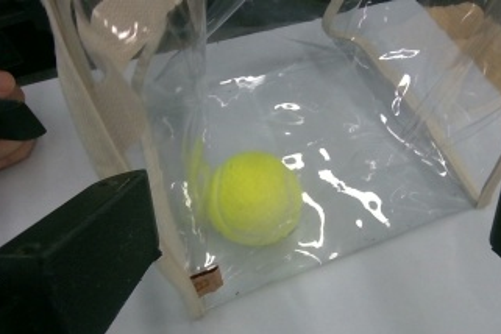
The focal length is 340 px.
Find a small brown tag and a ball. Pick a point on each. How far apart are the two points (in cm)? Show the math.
Small brown tag: pixel (206, 281), depth ~ 20.4 cm
Ball: pixel (253, 197), depth ~ 21.4 cm
Offset across the image ~ 5.7 cm
Depth offset = 21.4 - 20.4 = 1.0 cm
Total distance = sqrt(offset across the image**2 + depth offset**2) = sqrt(5.7**2 + 1.0**2) = 5.8 cm
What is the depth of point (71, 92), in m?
0.10
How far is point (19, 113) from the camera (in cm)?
17.0
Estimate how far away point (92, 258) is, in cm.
6.4
